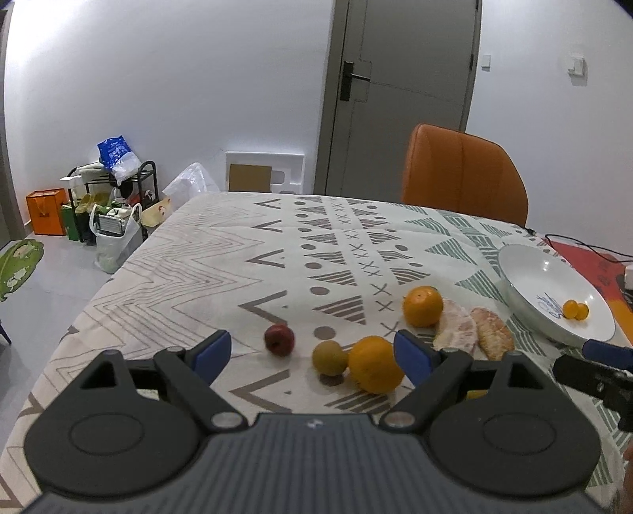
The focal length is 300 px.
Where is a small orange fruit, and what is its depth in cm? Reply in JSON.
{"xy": [423, 306], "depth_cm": 25.1}
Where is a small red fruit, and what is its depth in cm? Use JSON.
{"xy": [277, 338], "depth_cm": 21.5}
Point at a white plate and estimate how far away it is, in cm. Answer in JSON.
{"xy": [544, 280], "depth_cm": 34.3}
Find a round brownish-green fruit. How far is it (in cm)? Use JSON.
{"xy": [328, 356], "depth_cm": 20.4}
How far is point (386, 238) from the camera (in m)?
0.396
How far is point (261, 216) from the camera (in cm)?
42.4
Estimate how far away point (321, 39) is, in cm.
124.7
